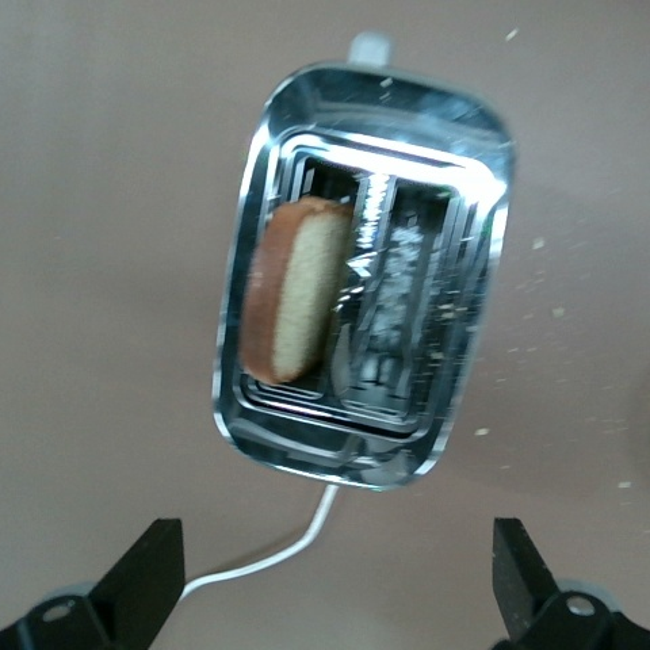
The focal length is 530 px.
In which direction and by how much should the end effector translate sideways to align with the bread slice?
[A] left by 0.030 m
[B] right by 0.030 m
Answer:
A
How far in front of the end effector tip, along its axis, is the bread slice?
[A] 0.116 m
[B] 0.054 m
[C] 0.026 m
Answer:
A
